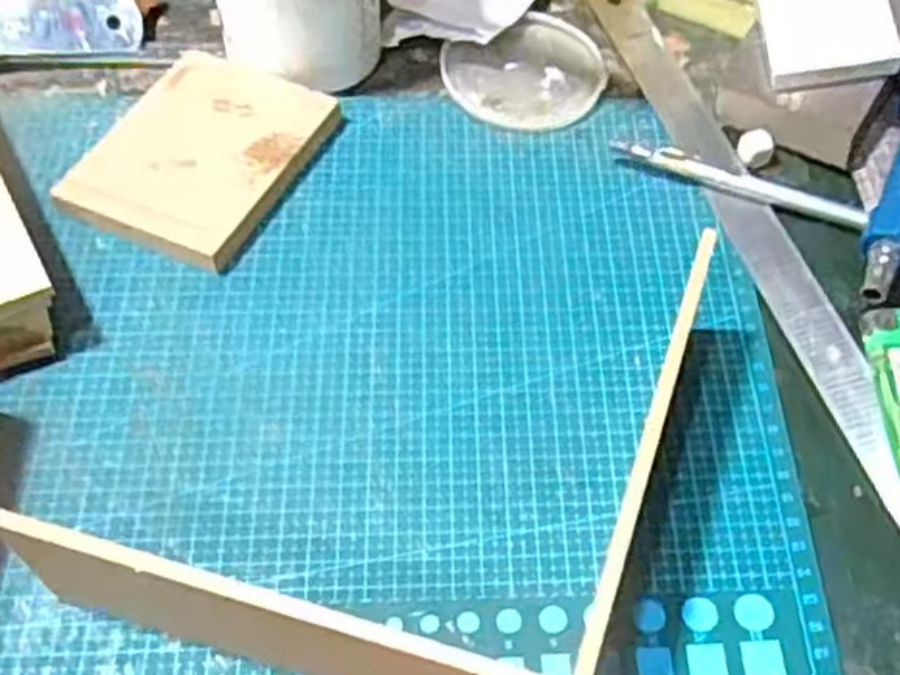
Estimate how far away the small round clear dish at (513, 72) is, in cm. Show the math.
Endpoints: (439, 69), (607, 69)
True size: about 8.1 cm
Apparent size = 607 - 439 = 168 px
Focal length: about 970 px
Depth = focal length * true size / apparent size = 970 * 8.1 / 168 = 46.8 cm
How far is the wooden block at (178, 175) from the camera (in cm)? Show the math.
Endpoints: (51, 195), (338, 104)
True size: about 13.0 cm
Apparent size = sqrt((338 - 51)^2 + (195 - 104)^2) = 301 px
Depth = focal length * true size / apparent size = 970 * 13.0 / 301 = 41.9 cm
